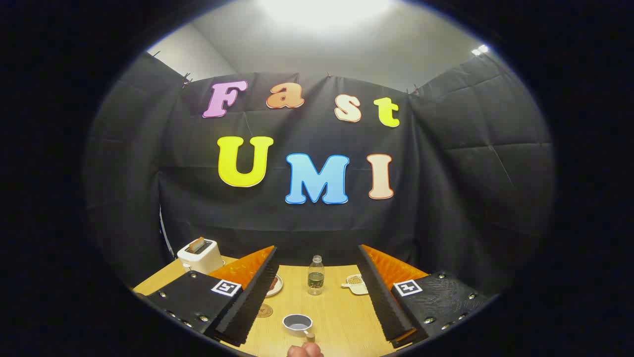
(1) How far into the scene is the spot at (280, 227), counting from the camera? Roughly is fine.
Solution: 81 cm
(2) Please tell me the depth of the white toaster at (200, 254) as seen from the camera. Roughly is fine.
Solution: 45 cm
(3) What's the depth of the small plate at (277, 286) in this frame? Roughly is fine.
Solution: 53 cm
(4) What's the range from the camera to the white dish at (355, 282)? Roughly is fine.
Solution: 56 cm
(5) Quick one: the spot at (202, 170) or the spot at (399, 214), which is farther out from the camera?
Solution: the spot at (399, 214)
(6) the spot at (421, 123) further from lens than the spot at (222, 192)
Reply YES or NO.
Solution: YES
